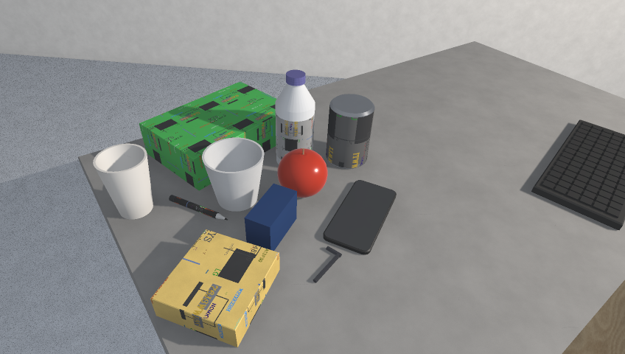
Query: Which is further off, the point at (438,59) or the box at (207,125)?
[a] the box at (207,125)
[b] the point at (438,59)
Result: b
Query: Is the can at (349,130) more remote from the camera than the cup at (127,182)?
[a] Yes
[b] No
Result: a
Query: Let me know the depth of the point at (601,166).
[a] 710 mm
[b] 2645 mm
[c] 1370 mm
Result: a
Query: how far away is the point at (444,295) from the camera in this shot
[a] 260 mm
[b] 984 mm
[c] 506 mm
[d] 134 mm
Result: c
